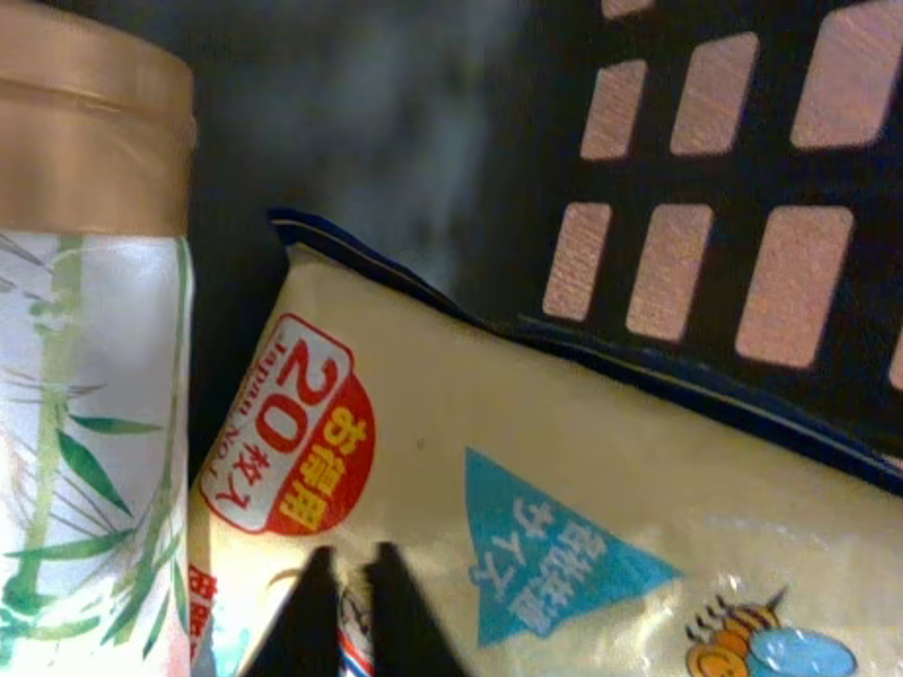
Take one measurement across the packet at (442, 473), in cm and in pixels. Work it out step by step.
Real size ~ 10.4 cm
Edge pixels: (203, 470), (861, 479)
Apparent size = sqrt((861 - 203)**2 + (479 - 470)**2) = 658 px
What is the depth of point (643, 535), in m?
0.09
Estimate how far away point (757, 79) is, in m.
0.11
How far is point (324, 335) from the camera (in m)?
0.11
